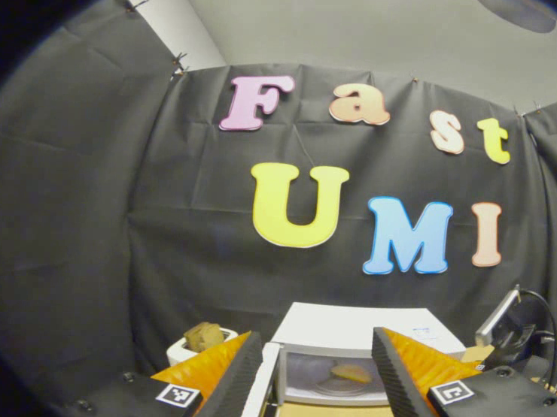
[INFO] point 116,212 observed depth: 78.8 cm
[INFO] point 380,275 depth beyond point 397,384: 70.6 cm
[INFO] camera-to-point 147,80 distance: 85.1 cm
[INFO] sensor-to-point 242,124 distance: 97.6 cm
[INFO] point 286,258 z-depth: 82.7 cm
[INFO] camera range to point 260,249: 84.0 cm
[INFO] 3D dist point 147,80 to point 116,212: 68.8 cm
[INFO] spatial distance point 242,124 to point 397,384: 105.8 cm
